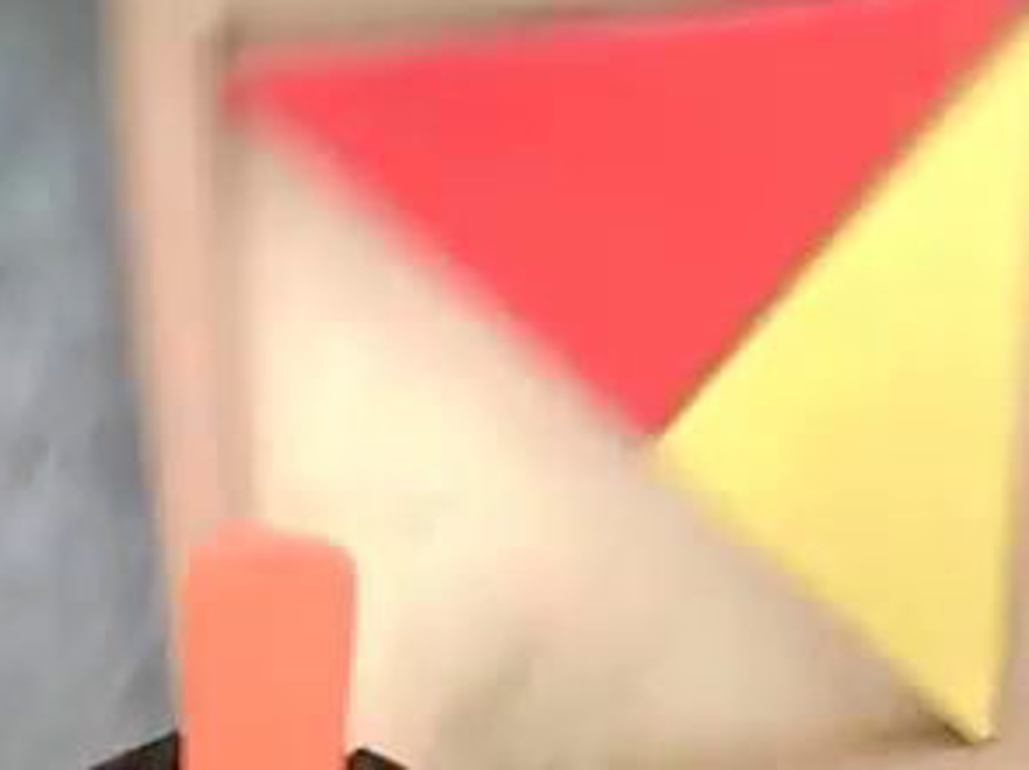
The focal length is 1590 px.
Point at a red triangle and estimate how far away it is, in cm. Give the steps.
Pixel: (628, 176)
Endpoints: (634, 15), (674, 415)
Apparent span = sqrt((674 - 634)^2 + (415 - 15)^2) = 402 px
True span ≈ 4.8 cm
Distance from the camera = focal length * true span / apparent span = 1590 * 4.8 / 402 = 19.0 cm
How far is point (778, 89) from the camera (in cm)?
18.9
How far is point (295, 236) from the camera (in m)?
0.19
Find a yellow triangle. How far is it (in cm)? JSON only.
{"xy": [855, 442], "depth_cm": 20.5}
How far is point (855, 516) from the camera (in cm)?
20.8
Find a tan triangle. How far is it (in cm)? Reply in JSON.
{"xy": [575, 635], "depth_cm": 21.5}
